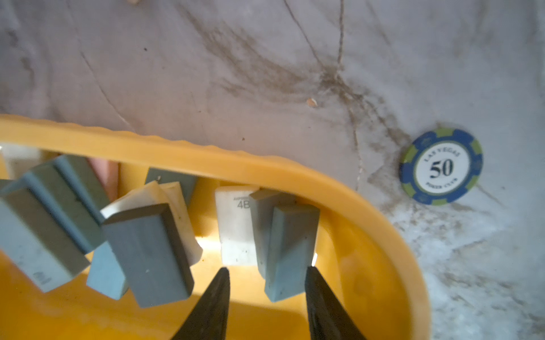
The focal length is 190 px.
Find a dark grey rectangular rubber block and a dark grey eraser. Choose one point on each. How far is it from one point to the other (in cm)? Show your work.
Dark grey rectangular rubber block: pixel (42, 178), depth ~ 8.8 cm
Dark grey eraser: pixel (140, 231), depth ~ 7.9 cm
Gap across the image ~ 5.5 cm
Depth gap = 8.8 - 7.9 = 0.9 cm
Distance = sqrt(gap across the image**2 + depth gap**2) = sqrt(5.5**2 + 0.9**2) = 5.6 cm
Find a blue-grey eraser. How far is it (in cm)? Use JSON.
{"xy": [72, 165], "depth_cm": 9.5}
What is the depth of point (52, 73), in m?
0.11
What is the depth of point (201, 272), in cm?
12.9
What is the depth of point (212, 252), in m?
0.12
